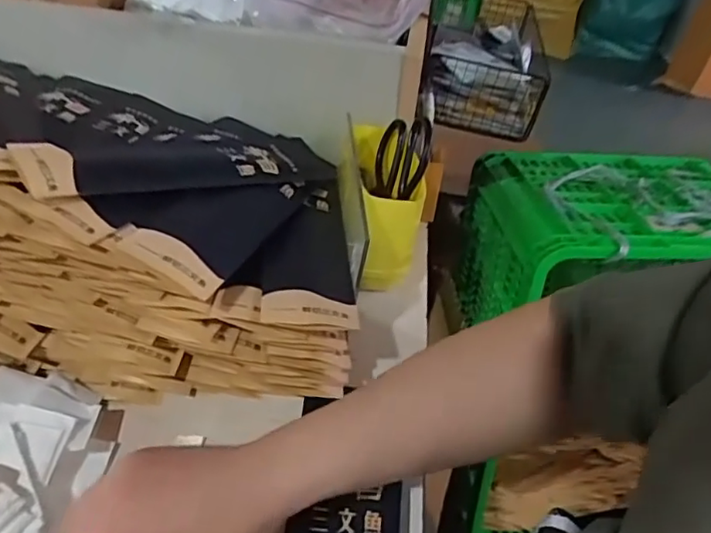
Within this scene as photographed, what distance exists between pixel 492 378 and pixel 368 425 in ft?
0.266

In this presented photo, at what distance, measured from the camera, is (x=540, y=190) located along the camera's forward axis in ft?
2.667

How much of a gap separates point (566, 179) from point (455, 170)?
0.239m

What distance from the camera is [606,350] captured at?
34.1 centimetres

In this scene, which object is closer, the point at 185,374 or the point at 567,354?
the point at 567,354

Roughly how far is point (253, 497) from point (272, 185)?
0.939 feet

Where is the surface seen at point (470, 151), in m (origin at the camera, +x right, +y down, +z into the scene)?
(0.191, -0.192, 0.998)

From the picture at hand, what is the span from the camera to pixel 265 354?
46.4 cm

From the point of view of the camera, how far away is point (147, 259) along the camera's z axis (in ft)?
1.383

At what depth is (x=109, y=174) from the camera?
470mm

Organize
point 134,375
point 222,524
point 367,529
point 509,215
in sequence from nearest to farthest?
point 222,524
point 367,529
point 134,375
point 509,215

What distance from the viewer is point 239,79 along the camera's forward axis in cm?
63.6

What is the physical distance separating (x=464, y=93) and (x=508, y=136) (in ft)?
0.246

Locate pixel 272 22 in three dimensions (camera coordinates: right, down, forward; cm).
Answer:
(-8.3, -24.5, 60.1)

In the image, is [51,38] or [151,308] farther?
[51,38]

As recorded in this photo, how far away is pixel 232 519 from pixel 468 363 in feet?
0.551

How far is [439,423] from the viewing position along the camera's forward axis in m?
0.356

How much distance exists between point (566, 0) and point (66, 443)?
8.665 ft

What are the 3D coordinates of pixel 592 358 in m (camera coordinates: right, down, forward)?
(0.136, 0.053, 0.345)

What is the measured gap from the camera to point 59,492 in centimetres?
41.9

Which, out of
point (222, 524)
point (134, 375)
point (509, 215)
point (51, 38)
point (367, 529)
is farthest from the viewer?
point (509, 215)

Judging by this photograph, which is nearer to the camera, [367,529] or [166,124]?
[367,529]

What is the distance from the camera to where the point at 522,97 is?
702 mm
